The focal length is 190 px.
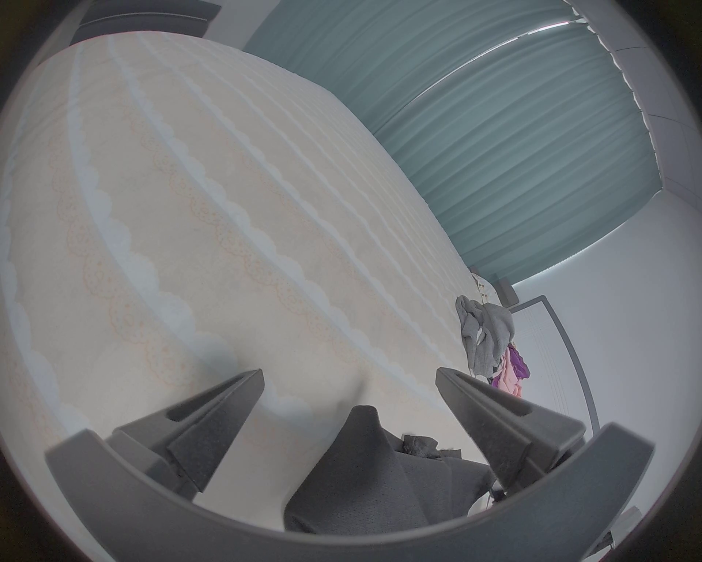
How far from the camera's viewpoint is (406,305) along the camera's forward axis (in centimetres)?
24.8

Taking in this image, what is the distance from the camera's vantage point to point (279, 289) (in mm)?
126

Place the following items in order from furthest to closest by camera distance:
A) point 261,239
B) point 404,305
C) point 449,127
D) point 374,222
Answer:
point 449,127
point 374,222
point 404,305
point 261,239

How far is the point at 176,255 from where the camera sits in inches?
3.28

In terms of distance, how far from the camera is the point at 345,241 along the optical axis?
207mm

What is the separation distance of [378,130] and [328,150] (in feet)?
4.03

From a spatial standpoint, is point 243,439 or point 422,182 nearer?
point 243,439

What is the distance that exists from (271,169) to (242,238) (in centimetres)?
9.9

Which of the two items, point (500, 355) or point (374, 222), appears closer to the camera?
point (374, 222)

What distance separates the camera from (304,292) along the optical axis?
140 millimetres

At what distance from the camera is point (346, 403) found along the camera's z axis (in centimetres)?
12.2

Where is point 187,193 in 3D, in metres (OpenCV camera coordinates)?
(-0.111, -0.060, 0.097)

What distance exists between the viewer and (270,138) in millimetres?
190

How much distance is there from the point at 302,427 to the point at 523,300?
1809mm

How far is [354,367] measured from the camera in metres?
0.14

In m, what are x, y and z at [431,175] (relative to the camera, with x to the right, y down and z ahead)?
(0.594, -0.774, 1.210)

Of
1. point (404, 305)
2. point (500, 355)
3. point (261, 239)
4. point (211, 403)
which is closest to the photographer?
point (211, 403)

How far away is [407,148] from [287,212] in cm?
142.0

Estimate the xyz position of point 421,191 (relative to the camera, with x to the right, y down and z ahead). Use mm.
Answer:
(541, -684, 1309)

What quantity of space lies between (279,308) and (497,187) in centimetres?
160.9

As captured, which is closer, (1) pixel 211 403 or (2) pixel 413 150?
(1) pixel 211 403

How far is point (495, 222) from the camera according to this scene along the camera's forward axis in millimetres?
1205

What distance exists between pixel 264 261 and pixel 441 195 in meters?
1.50
